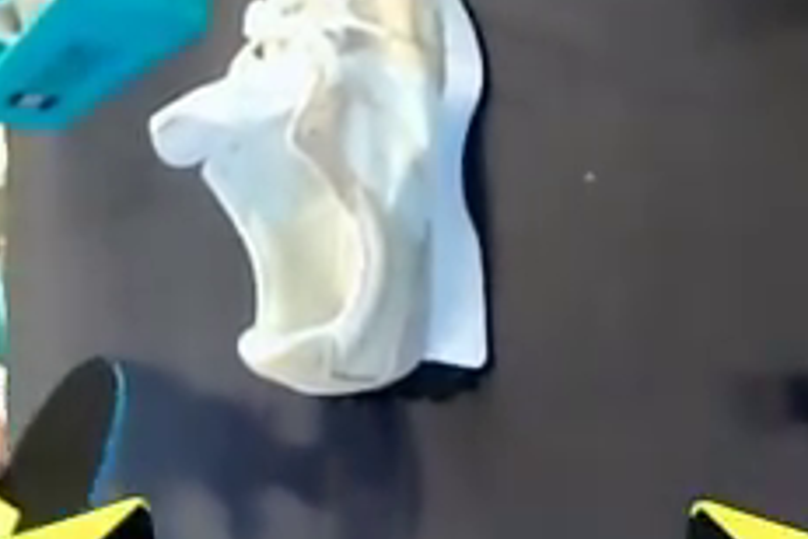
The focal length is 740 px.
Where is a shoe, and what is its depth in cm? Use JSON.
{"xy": [323, 141], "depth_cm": 33.3}
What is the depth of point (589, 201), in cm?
35.5
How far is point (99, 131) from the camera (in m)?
0.735
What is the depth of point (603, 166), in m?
0.350
